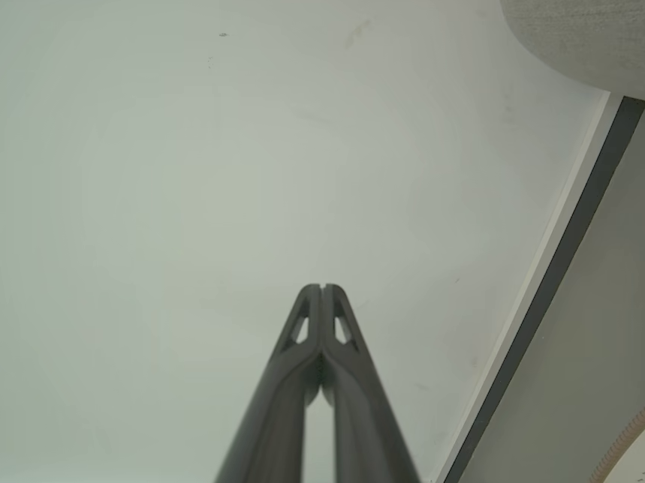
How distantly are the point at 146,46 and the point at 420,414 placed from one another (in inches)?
33.33

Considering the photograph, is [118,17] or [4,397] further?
[4,397]

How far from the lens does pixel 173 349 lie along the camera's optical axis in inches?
27.01

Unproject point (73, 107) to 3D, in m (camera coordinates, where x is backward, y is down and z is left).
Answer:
(-0.489, -0.175, 0.325)

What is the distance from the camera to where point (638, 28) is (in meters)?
0.207

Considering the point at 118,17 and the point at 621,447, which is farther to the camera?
the point at 118,17

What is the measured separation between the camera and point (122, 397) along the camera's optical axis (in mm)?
739

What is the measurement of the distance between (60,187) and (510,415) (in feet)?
3.082

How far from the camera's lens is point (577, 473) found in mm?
566

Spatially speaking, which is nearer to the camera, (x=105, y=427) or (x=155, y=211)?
(x=155, y=211)

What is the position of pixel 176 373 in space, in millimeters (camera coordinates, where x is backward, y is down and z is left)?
(-716, 262, 294)

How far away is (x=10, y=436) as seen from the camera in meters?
0.767

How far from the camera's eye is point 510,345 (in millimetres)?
711

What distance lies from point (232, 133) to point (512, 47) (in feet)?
1.261

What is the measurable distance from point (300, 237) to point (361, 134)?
0.181 meters

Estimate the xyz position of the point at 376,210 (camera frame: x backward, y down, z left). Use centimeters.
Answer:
(-57.8, -4.9, -8.2)

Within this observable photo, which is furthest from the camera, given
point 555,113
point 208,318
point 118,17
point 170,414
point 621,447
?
point 170,414

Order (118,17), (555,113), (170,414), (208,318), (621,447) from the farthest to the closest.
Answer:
(170,414) → (208,318) → (555,113) → (118,17) → (621,447)

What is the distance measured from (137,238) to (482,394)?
0.753 metres

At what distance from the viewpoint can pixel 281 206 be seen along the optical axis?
0.567m

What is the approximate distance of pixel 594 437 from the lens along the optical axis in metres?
0.547

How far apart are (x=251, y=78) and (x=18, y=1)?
27.9 centimetres

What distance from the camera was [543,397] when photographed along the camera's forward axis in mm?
672
